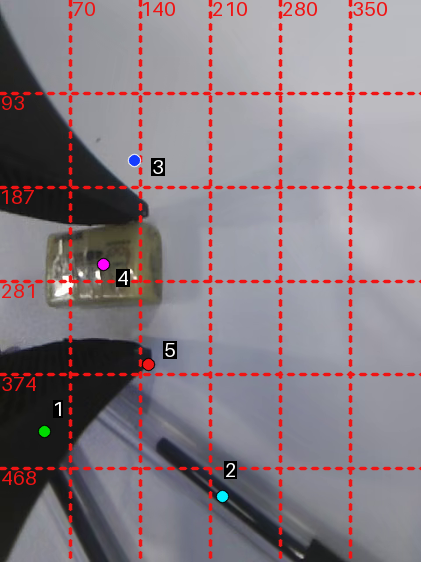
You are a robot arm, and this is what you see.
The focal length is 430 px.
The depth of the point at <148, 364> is 12 centimetres.
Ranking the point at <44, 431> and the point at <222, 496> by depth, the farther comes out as the point at <222, 496>.
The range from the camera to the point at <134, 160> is 14 centimetres.
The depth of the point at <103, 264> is 12 centimetres.
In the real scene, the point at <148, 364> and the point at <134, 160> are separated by 6 centimetres, point to point.
